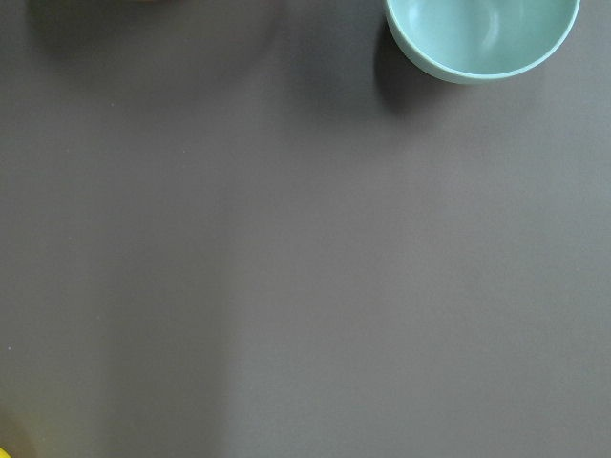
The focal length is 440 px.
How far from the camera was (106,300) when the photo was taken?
0.336 metres

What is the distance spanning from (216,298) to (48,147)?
17.4cm

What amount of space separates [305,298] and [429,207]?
11.9 centimetres

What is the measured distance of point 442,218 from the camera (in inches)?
13.47

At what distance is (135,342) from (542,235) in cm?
32.4

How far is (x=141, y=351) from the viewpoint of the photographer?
0.335 m

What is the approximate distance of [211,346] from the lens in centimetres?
33.6

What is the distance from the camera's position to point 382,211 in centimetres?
34.2

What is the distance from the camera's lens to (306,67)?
345mm

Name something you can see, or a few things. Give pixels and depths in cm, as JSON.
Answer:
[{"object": "mint bowl", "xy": [482, 32], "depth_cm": 33.9}]

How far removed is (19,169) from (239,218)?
17.2 cm

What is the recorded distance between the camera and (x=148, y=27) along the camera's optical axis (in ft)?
1.126

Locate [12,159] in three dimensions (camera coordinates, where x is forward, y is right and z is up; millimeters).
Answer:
(338, -225, 52)

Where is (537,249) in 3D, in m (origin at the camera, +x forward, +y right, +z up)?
(0.343, 0.180, -0.017)

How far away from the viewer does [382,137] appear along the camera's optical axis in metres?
0.344
